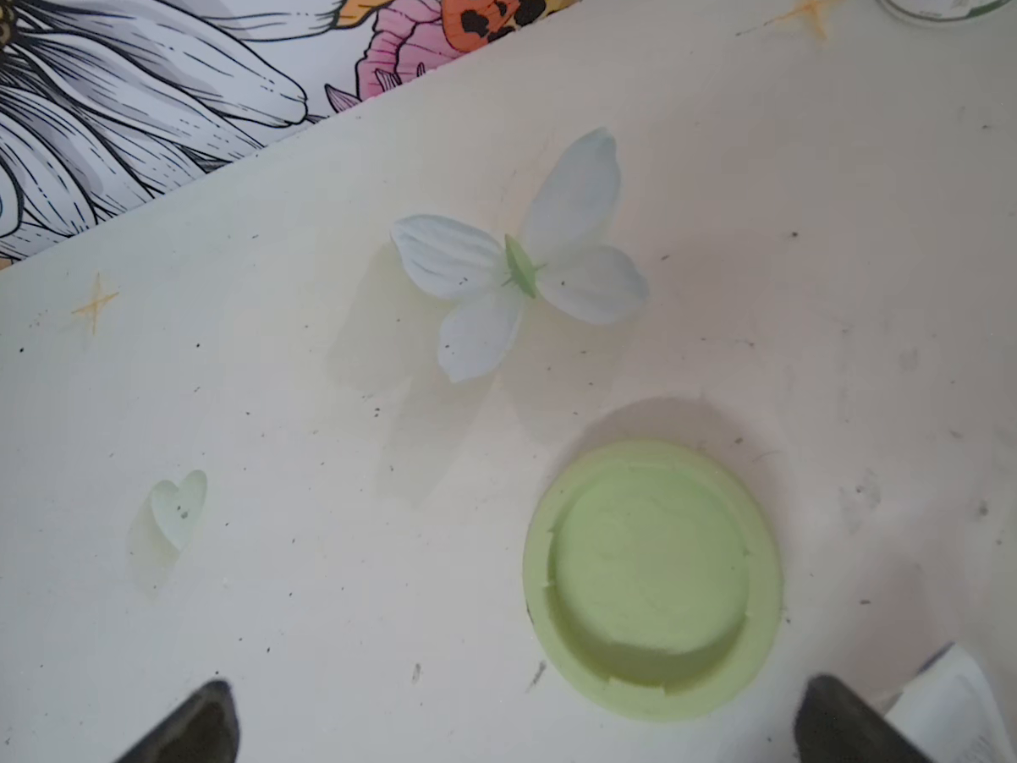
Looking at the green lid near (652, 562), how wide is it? 3.2 in
